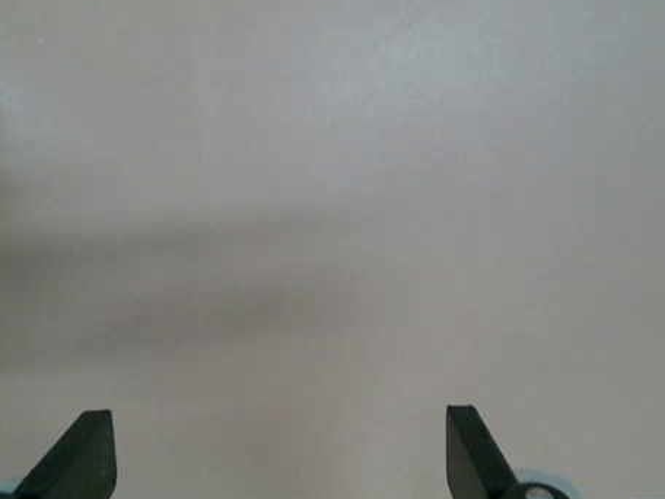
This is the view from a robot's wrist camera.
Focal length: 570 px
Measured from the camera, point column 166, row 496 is 70.1 cm away.
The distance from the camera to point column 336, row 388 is 66.9 cm.
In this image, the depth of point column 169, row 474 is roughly 69.4 cm.
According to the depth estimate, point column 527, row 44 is 58.4 cm from the camera.
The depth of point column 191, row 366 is 66.4 cm.
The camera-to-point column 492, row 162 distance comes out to 61.1 cm.
